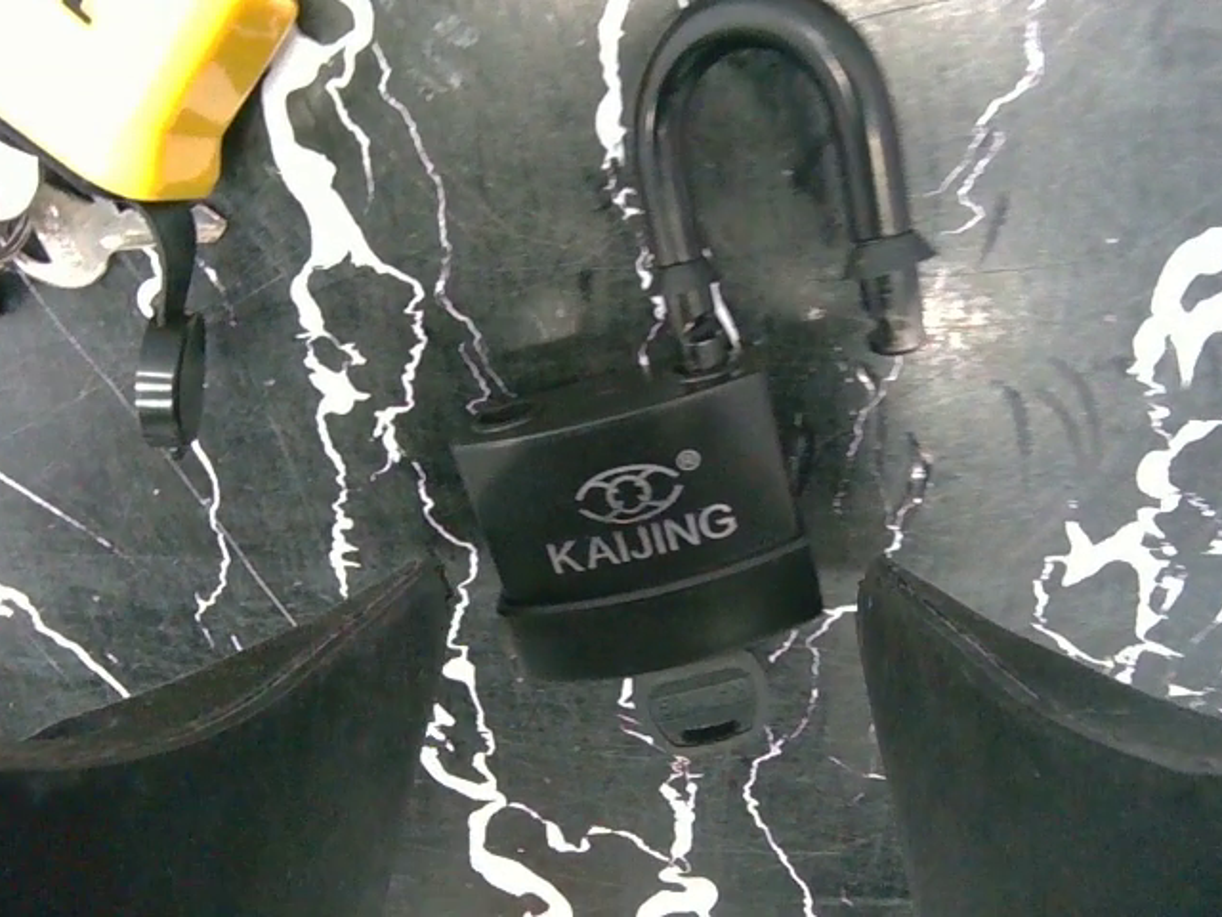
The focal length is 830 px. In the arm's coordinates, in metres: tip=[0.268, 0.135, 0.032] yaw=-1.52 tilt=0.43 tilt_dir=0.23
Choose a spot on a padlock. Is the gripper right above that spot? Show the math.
Padlock: pixel (621, 467)
Where the gripper would land: (616, 564)
Gap right in the image ≈ 0.002 m
Gap up in the image ≈ 0.023 m
Image right, in the arm's axes = (cos(yaw), sin(yaw)) = (cos(-1.52), sin(-1.52)) = (0.051, -0.999)
Image up, in the arm's axes = (-sin(yaw), cos(yaw)) = (0.999, 0.051)
Move = gap right × image right + gap up × image up = 0.002 × (0.051, -0.999) + 0.023 × (0.999, 0.051) = (0.023, -0.001) m
Goal = tip + move = (0.268, 0.135) + (0.023, -0.001) = (0.291, 0.134) m
Distance to move = √(0.023² + (-0.001)²) = 0.023 m
Lined up (within 0.02 m)? 0.023 ≥ 0.02, so no
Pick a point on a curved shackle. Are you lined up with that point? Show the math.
Curved shackle: pixel (841, 62)
Where the gripper would land: (616, 564)
Gap right in the image ≈ 0.031 m
Gap up in the image ≈ 0.082 m
Image right, in the arm's axes = (cos(yaw), sin(yaw)) = (cos(-1.52), sin(-1.52)) = (0.051, -0.999)
Image up, in the arm's axes = (-sin(yaw), cos(yaw)) = (0.999, 0.051)
Move = gap right × image right + gap up × image up = 0.031 × (0.051, -0.999) + 0.082 × (0.999, 0.051) = (0.083, -0.027) m
Goal = tip + move = (0.268, 0.135) + (0.083, -0.027) = (0.351, 0.108) m
Distance to move = √(0.083² + (-0.027)²) = 0.087 m
Lined up (within 0.02 m)? 0.087 ≥ 0.02, so no
